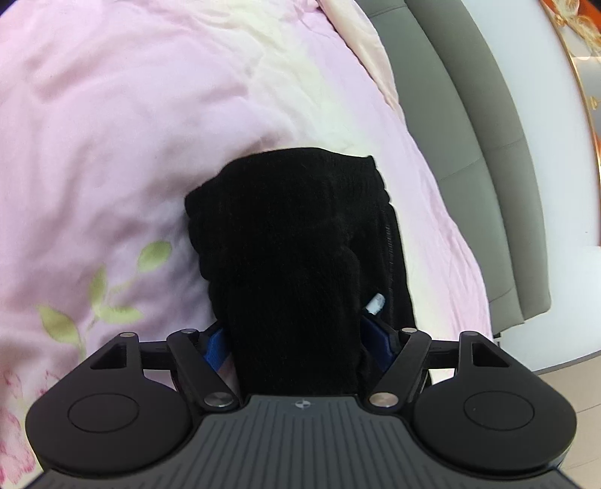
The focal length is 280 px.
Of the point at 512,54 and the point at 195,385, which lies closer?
the point at 195,385

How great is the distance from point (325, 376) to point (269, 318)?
0.122 feet

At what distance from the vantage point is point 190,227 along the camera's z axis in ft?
0.492

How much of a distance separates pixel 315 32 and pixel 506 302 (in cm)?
118.4

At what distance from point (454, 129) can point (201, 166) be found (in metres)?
0.972

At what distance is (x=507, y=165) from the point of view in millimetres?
854

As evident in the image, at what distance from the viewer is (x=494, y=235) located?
36.56 inches

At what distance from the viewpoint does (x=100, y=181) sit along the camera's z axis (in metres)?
0.115

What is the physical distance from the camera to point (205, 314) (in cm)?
15.5

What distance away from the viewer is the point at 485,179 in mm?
886

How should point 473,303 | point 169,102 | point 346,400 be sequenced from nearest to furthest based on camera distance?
point 346,400 → point 169,102 → point 473,303

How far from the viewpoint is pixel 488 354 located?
78 mm

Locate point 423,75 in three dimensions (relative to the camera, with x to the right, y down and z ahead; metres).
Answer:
(0.401, -0.614, 0.788)

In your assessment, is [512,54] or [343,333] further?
[512,54]

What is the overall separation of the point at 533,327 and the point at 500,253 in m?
0.656

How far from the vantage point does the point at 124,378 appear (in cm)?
6.1

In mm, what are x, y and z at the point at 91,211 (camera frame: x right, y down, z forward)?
(-106, -21, 110)

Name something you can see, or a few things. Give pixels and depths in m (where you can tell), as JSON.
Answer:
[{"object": "white tag", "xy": [375, 304]}, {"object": "grey padded headboard", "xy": [469, 150], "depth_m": 0.863}, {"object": "pants", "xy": [293, 245], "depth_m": 0.122}]
